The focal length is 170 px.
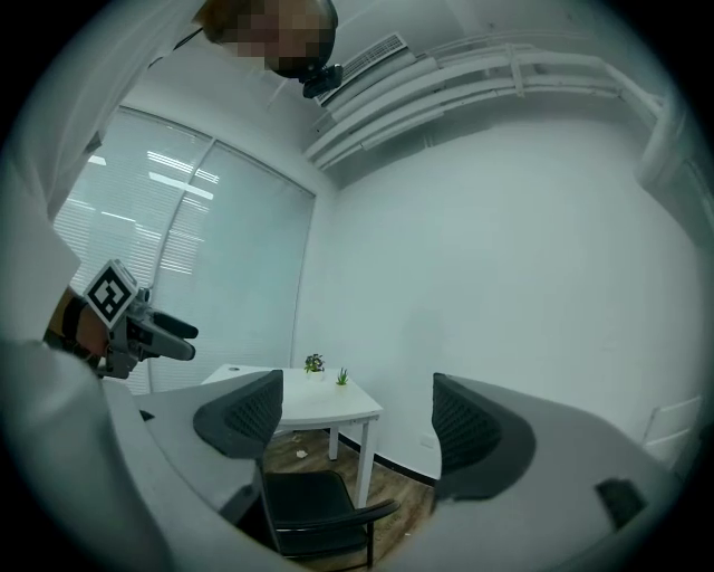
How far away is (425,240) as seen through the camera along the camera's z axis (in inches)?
43.94

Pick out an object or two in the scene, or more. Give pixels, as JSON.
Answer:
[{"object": "chair", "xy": [307, 507]}]

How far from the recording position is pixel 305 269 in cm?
156.1

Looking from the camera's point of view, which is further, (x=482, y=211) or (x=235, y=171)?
(x=235, y=171)

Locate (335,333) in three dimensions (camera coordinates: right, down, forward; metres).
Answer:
(-0.205, 0.381, 1.507)

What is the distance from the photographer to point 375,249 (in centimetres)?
139.1

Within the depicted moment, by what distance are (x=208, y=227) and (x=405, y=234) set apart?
147.1 cm

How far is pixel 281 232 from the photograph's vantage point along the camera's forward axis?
1.392 metres

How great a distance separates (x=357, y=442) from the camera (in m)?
1.129

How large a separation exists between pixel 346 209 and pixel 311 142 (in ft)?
3.310

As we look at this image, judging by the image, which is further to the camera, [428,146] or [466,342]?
[428,146]

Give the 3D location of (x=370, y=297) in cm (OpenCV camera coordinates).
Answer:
(10.6, 4.8, 133.2)

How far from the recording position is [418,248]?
1139 millimetres

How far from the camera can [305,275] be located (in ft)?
5.111

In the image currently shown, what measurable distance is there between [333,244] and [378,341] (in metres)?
1.126

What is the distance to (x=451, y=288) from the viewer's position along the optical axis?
954mm

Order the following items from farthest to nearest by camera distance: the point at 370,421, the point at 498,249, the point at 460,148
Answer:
the point at 460,148, the point at 498,249, the point at 370,421

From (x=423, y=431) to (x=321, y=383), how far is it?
0.735 meters
